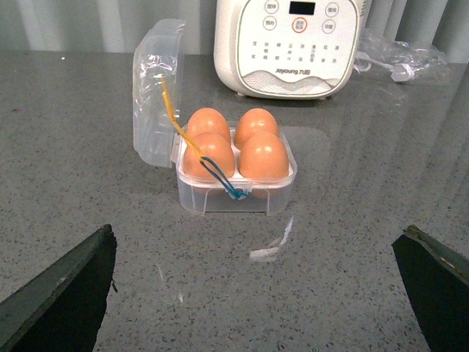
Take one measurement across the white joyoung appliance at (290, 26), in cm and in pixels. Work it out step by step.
Real span ≈ 18.8 cm
Edges: (216, 26), (360, 26)
Span in the image = 360 - 216 = 144 px
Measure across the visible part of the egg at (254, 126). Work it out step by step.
Real span ≈ 3.8 cm
Edges: (235, 133), (274, 119)
Span in the image = sqrt((274 - 235)^2 + (133 - 119)^2) = 41 px
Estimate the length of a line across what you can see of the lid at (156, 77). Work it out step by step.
Real span ≈ 10.9 cm
Edges: (151, 164), (160, 21)
Span in the image = sqrt((160 - 151)^2 + (164 - 21)^2) = 143 px
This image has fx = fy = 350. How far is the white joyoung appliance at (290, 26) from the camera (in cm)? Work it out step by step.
Depth = focal length * real span / span in the image = 350 * 18.8 / 144 = 45.7 cm
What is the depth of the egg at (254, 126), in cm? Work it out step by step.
Depth = focal length * real span / span in the image = 350 * 3.8 / 41 = 32.4 cm
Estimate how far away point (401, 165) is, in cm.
37.6
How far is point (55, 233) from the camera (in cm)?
26.3
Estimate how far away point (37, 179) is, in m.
0.32
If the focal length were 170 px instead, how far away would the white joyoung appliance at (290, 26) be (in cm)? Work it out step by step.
Depth = focal length * real span / span in the image = 170 * 18.8 / 144 = 22.2 cm
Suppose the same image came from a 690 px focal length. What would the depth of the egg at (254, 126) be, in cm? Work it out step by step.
Depth = focal length * real span / span in the image = 690 * 3.8 / 41 = 64.0 cm
